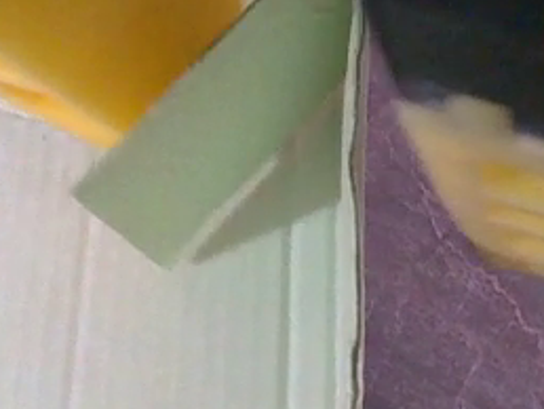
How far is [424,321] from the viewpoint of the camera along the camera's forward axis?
173mm

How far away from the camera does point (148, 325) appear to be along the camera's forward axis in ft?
0.45

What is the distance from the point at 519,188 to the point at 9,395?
0.10 metres

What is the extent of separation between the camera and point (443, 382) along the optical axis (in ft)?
0.55

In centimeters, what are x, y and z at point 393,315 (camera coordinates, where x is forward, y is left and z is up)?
(17.2, -2.6, -2.4)

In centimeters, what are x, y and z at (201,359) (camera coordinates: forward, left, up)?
(13.3, 1.1, -2.5)

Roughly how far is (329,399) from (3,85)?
6.5 cm

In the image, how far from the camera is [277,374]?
130 mm

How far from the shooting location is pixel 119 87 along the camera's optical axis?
0.10m

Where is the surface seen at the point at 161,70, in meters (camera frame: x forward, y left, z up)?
(0.107, 0.014, 0.017)

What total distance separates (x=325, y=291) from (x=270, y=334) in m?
0.01

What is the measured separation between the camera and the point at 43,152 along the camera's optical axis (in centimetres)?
14.7

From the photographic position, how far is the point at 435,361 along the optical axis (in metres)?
0.17

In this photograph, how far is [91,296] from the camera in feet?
0.45

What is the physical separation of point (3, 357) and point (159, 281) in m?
0.03

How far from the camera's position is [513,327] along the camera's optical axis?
17.8cm
